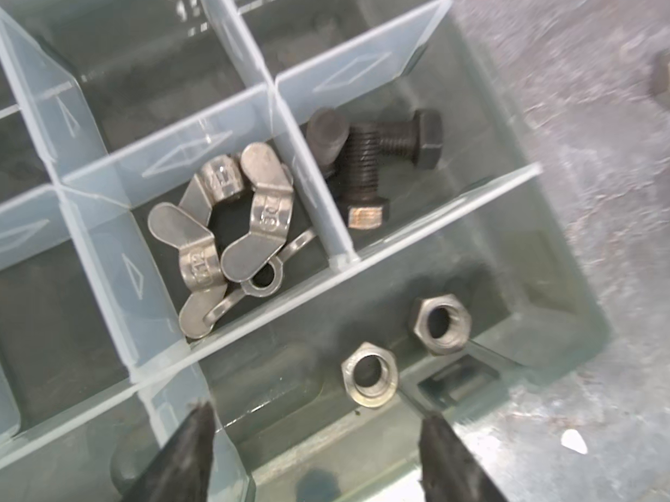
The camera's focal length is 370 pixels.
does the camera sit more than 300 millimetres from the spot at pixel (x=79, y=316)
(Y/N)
N.
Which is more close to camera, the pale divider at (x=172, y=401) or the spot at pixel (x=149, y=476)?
The nearer one is the spot at pixel (x=149, y=476).
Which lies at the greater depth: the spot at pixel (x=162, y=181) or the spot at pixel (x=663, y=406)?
My answer is the spot at pixel (x=663, y=406).
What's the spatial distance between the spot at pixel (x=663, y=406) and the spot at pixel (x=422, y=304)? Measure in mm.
My estimate is 135 millimetres.
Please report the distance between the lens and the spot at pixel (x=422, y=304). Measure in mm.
167 millimetres.
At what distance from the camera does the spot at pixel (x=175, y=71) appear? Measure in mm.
Maybe 162 millimetres.
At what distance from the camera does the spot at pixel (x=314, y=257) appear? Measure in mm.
About 171 millimetres from the camera.
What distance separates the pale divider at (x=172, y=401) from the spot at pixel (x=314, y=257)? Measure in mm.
Straight line: 79 millimetres.
